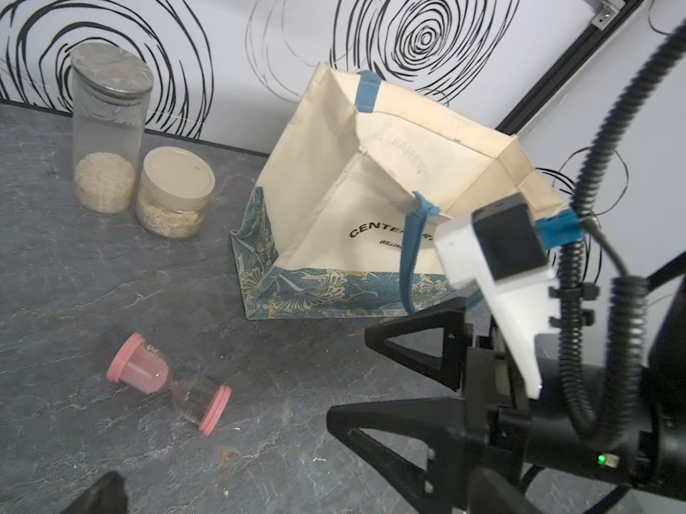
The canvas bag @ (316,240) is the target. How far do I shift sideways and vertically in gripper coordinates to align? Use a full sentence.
In the gripper's own frame, pointing the fingers straight at the canvas bag @ (316,240) calls for a shift of 2.0 centimetres right and 4.7 centimetres down.
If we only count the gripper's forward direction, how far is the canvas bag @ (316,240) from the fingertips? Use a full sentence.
The fingertips would draw level with the canvas bag @ (316,240) after a forward move of 27.3 centimetres.
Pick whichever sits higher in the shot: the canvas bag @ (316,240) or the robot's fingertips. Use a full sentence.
The canvas bag @ (316,240) is higher in the shot.
